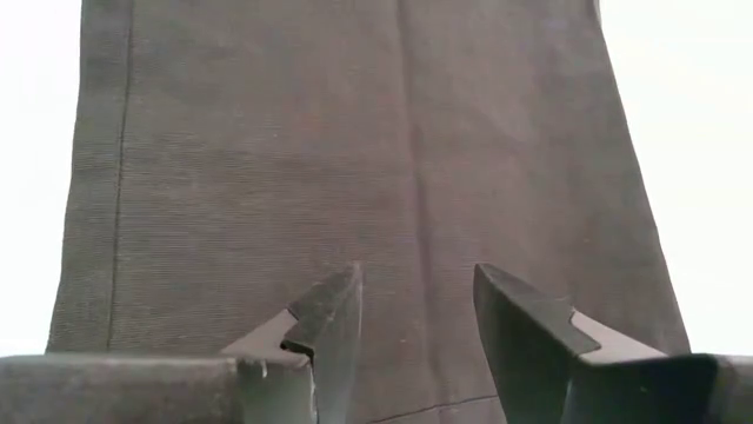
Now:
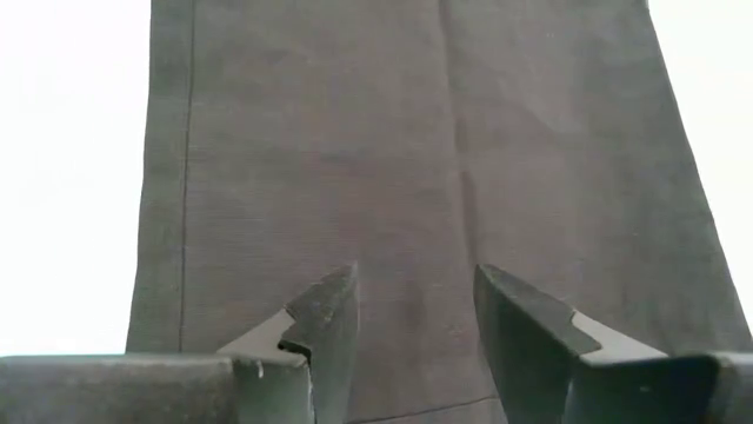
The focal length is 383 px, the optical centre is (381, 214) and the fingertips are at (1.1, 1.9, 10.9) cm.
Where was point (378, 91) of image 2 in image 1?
[331, 93]
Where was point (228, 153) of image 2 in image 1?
[168, 154]
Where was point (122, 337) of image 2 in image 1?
[42, 348]
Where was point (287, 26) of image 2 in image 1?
[236, 25]
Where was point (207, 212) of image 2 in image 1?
[144, 216]
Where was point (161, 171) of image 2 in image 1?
[92, 172]
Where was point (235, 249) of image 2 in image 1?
[175, 254]
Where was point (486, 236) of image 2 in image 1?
[441, 241]
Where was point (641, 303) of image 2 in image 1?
[590, 306]
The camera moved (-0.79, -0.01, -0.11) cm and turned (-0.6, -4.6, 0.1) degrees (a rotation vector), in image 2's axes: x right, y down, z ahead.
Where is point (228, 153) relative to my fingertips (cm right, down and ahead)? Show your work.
Match in image 1: (168, 154)
Lens distortion: small
Without the rotation = (168, 154) rotated by (0.6, 4.6, -0.1) degrees = (206, 153)
Disparity in x = 206 - 228 = -22 px
Pixels from centre = 206 - 381 = -175 px
Depth = (focal length · move right - pixels from centre · move ahead) / disparity = (383 · (-0.79) - (-175) · (-0.11)) / (-22) = (-302.57 - 19.25) / (-22) = -321.82 / (-22) = 14.6 cm
Right of the camera = (x - centre x) · depth / focal length = (228 - 381) · 14.6 / 383 = -5.8 cm
Down from the camera = (y - centre y) · depth / focal length = (153 - 214) · 14.6 / 383 = -2.3 cm
Offset = (right, down, depth) - fingertips = (-5.8, -2.3, 14.6) - (1.1, 1.9, 10.9) = (-6.9, -4.2, 3.7) cm
Between the fingers? no
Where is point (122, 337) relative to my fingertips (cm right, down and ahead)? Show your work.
Match in image 1: (42, 348)
Lens distortion: small
Without the rotation = (42, 348) rotated by (0.6, 4.6, -0.1) degrees = (95, 336)
Disparity in x = 95 - 122 = -27 px
Pixels from centre = 95 - 381 = -286 px
Depth = (focal length · move right - pixels from centre · move ahead) / disparity = (383 · (-0.79) - (-286) · (-0.11)) / (-27) = (-302.57 - 31.46) / (-27) = -334.03 / (-27) = 12.4 cm
Right of the camera = (x - centre x) · depth / focal length = (122 - 381) · 12.4 / 383 = -8.4 cm
Down from the camera = (y - centre y) · depth / focal length = (337 - 214) · 12.4 / 383 = 4.0 cm
Offset = (right, down, depth) - fingertips = (-8.4, 4.0, 12.4) - (1.1, 1.9, 10.9) = (-9.5, 2.1, 1.5) cm
Between the fingers? no
